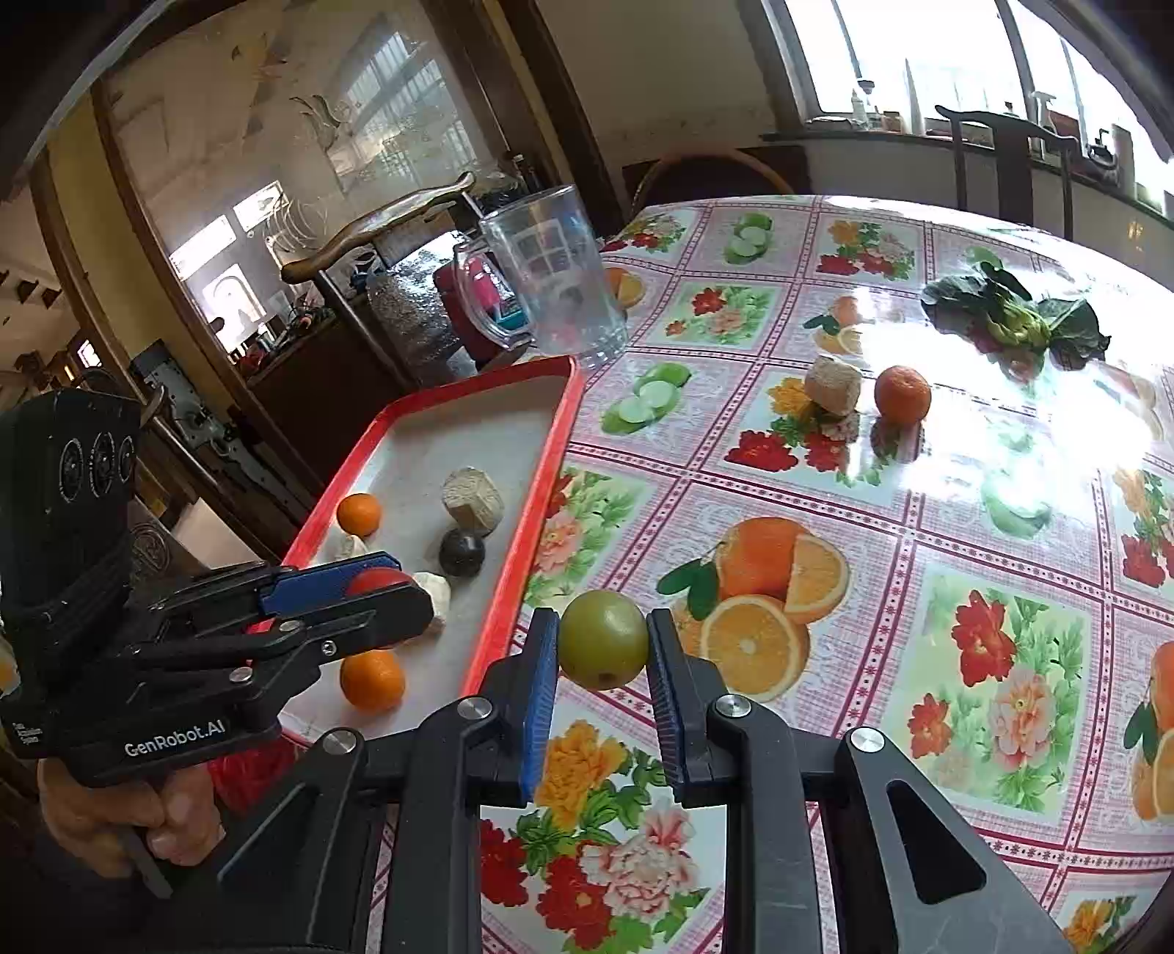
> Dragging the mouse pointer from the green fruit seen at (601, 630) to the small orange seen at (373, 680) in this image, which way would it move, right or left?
left
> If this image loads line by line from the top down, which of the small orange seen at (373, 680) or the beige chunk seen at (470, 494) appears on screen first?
the beige chunk
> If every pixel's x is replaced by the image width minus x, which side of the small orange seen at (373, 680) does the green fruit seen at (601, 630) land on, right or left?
left
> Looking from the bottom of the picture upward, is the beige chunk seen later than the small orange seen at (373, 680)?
yes
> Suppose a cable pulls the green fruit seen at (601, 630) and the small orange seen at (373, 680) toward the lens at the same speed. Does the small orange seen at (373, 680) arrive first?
no
